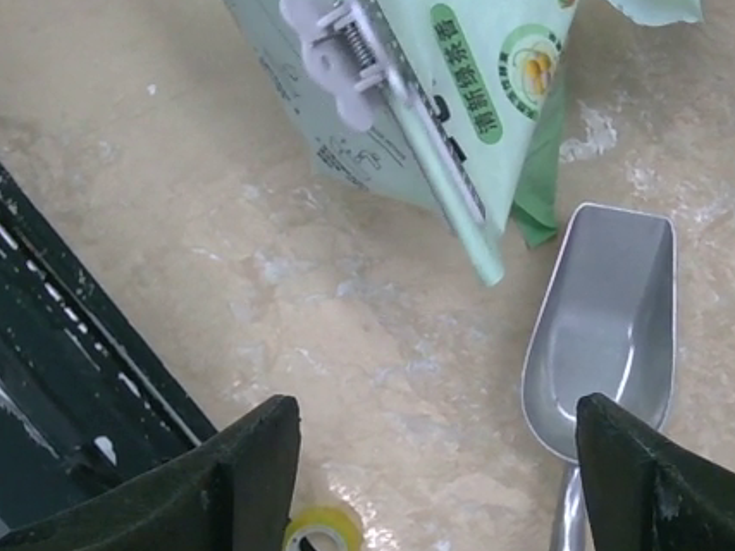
[request] To tap the yellow roll on the edge farthest from the gripper, which edge should the gripper aim for, right or left as seen by the camera?
[reply] left
[request] Taking the gripper as zero, is the yellow roll's sideways error toward the camera's right or left?
[reply] left
